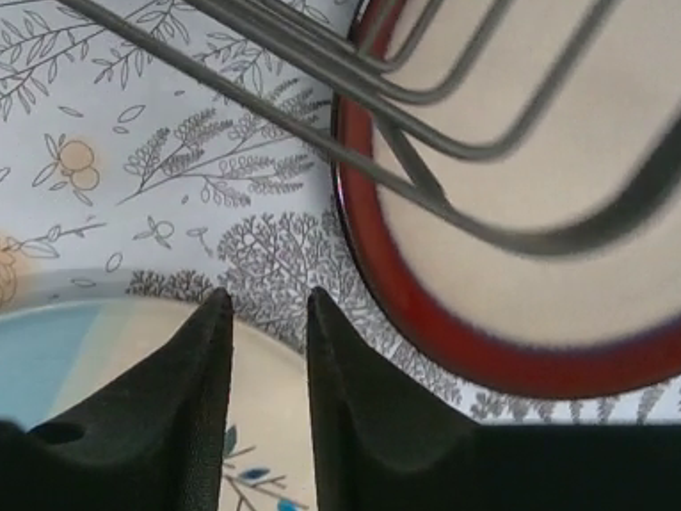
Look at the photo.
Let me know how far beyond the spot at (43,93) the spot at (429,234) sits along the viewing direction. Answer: ~50 millimetres.
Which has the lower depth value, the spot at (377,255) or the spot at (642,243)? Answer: The spot at (377,255).
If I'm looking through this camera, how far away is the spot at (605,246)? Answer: ~264 millimetres.
